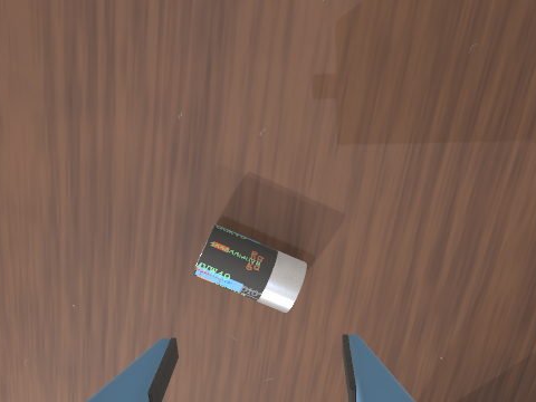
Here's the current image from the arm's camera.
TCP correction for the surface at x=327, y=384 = 28 mm to the right, 173 mm down
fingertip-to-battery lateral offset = 20 mm to the left
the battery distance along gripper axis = 168 mm
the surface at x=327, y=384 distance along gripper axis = 201 mm
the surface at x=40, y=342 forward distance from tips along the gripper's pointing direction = 203 mm
